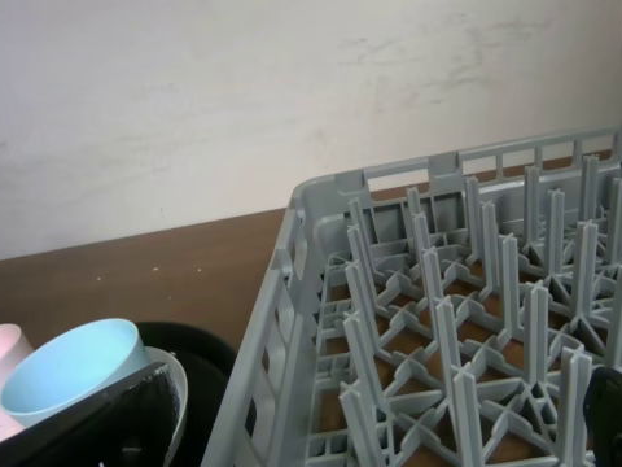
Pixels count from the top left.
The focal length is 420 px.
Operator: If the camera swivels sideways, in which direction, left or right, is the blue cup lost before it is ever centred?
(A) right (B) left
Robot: A
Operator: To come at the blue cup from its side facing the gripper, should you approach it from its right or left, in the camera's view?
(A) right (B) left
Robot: A
